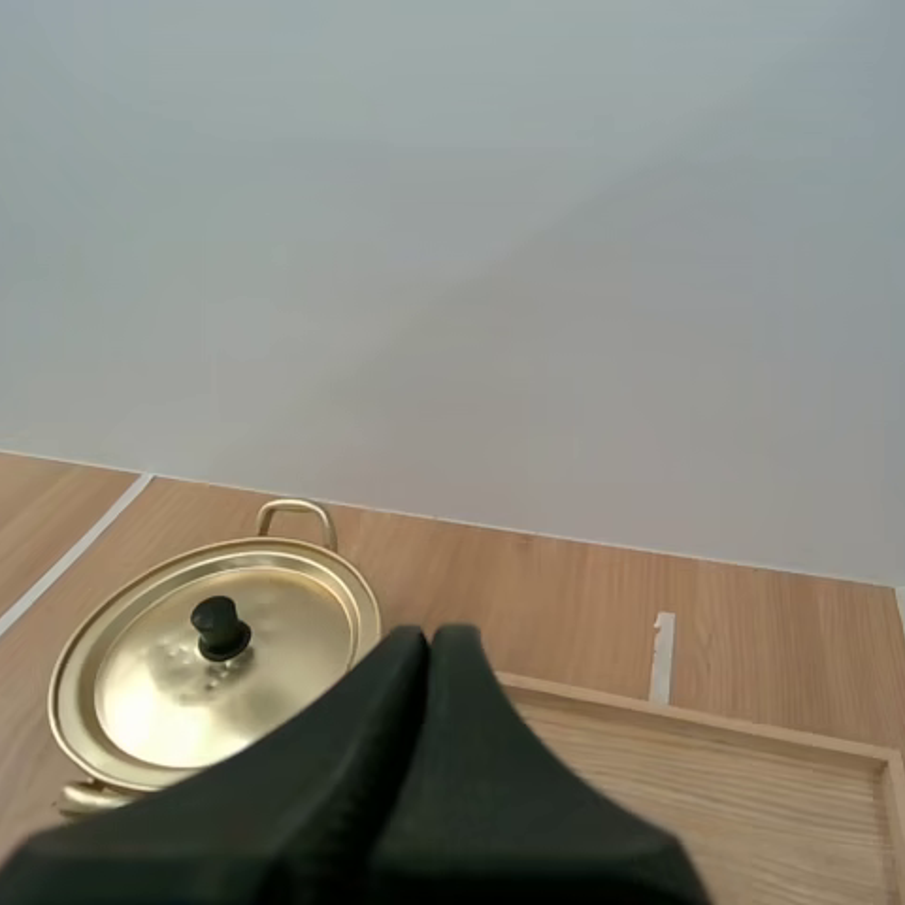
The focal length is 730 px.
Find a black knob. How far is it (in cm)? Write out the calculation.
Position in the image: (223, 632)
Edges: (204, 600), (233, 657)
Apparent span = sqrt((233 - 204)^2 + (657 - 600)^2) = 64 px
Real span ≈ 3.4 cm
Distance from the camera = focal length * real span / apparent span = 730 * 3.4 / 64 = 38.8 cm
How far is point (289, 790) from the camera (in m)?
0.063
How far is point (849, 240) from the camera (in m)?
0.390
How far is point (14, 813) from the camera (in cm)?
39.4
